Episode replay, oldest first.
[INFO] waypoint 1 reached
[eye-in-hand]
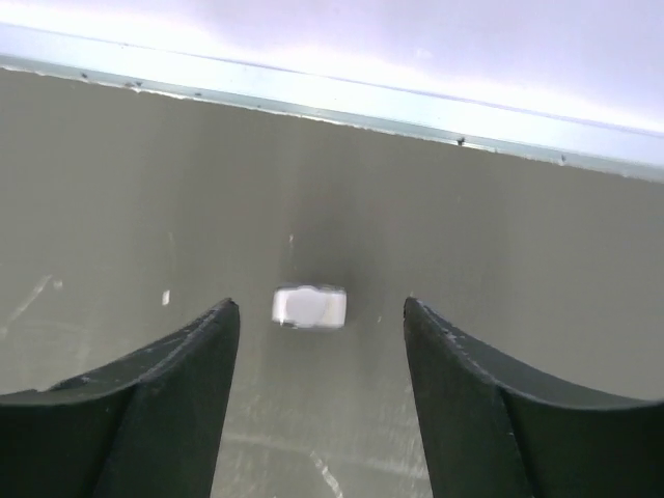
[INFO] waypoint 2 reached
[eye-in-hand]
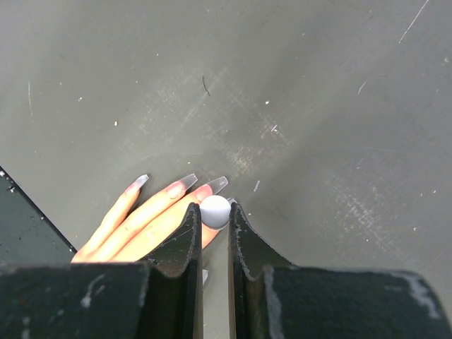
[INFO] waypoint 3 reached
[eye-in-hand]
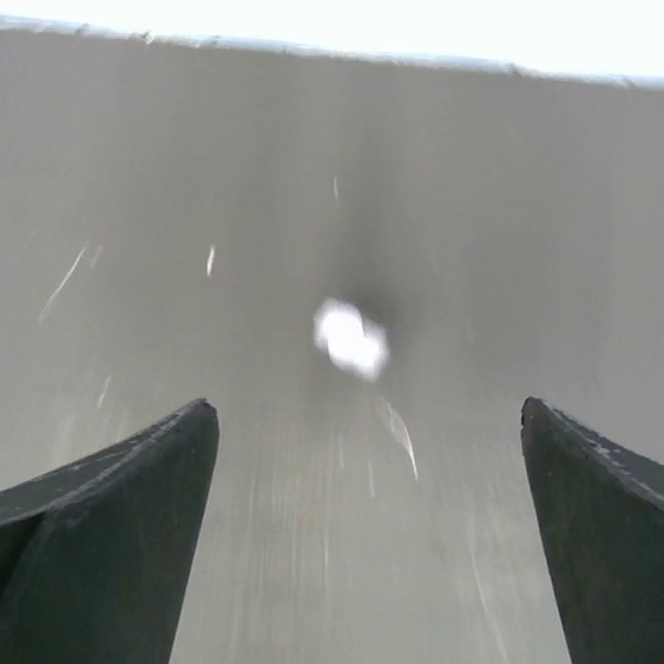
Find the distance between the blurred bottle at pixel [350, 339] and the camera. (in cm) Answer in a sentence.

It's roughly 28.3 cm from the lens.

